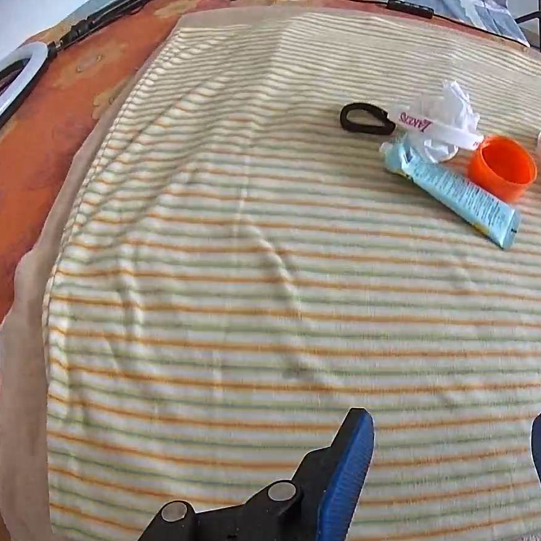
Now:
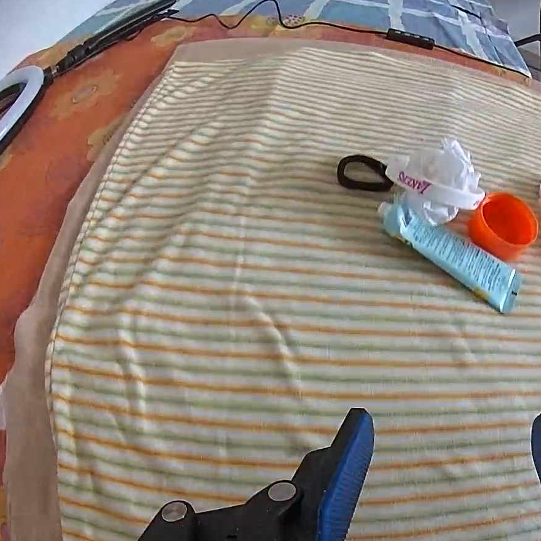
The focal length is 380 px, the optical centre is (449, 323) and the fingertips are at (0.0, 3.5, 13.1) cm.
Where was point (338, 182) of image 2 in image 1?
[341, 126]
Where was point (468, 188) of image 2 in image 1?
[467, 127]
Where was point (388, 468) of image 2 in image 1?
[387, 392]
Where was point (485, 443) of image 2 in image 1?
[487, 371]
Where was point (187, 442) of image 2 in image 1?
[182, 366]
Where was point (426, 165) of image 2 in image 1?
[427, 108]
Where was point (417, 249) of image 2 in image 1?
[418, 183]
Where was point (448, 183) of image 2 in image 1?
[448, 123]
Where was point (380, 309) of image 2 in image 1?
[381, 238]
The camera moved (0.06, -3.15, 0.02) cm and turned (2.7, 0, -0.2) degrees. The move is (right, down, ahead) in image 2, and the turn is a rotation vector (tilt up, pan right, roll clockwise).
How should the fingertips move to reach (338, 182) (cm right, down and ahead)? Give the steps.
Match in image 1: (341, 126)
Lens distortion: too large to triangulate
Estimated depth ≈ 24.5 cm
Right of the camera ≈ -7.8 cm
Down from the camera ≈ -9.9 cm
From the fingertips = (right, down, depth) - fingertips = (-7.8, -9.9, 24.5) - (0.0, 3.5, 13.1) = (-7.8, -13.4, 11.4) cm
Between the fingers? no
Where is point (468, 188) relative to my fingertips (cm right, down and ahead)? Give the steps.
Match in image 1: (467, 127)
Lens distortion: too large to triangulate
Estimated depth ≈ 23.1 cm
Right of the camera ≈ 1.2 cm
Down from the camera ≈ -8.6 cm
From the fingertips = (right, down, depth) - fingertips = (1.2, -8.6, 23.1) - (0.0, 3.5, 13.1) = (1.2, -12.1, 10.0) cm
Between the fingers? no
